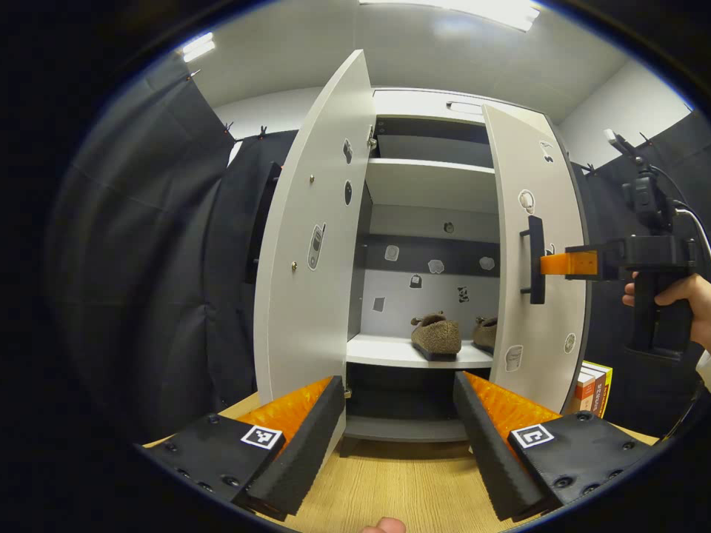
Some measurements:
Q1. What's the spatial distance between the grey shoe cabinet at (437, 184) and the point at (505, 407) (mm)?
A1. roughly 614 millimeters

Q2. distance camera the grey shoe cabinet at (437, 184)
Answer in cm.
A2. 57.6 centimeters, roughly.

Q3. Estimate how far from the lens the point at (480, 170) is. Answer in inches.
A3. Close to 18.3 inches.

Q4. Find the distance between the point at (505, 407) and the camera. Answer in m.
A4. Its depth is about 0.081 meters.

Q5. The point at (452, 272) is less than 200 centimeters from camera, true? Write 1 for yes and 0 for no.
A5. 1

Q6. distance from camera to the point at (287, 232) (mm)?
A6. Looks like 214 millimeters.

